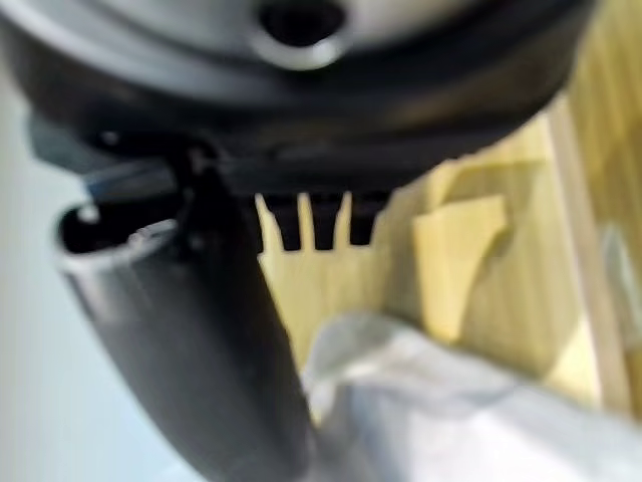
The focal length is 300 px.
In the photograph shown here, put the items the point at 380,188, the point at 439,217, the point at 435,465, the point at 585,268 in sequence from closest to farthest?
the point at 380,188, the point at 585,268, the point at 435,465, the point at 439,217

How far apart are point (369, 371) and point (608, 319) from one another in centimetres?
9.8

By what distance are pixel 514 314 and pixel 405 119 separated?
10.0cm

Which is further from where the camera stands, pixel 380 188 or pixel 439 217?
pixel 439 217

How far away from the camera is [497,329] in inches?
4.89

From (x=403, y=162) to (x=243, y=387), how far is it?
6.1 centimetres

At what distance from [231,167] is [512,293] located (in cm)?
11.2

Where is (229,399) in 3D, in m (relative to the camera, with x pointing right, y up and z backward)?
(-0.022, -0.034, -0.068)

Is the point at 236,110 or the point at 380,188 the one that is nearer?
the point at 236,110

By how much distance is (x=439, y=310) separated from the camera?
158 millimetres

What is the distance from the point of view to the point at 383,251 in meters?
0.205

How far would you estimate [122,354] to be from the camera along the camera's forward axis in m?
0.060

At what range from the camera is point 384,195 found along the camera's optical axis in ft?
0.321

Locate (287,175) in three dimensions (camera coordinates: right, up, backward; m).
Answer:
(-0.008, 0.017, -0.065)

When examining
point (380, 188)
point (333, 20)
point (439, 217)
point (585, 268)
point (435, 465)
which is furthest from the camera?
point (439, 217)

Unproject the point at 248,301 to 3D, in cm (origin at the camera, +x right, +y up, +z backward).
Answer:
(-1.7, -1.1, -6.6)

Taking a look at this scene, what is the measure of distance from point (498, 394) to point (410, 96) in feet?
0.374

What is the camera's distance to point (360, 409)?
0.502 feet

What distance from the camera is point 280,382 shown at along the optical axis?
77 mm

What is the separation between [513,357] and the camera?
0.117m

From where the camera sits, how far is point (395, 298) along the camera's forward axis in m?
0.192

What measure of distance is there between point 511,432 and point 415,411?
3.9cm

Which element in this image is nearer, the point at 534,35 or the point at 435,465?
the point at 534,35
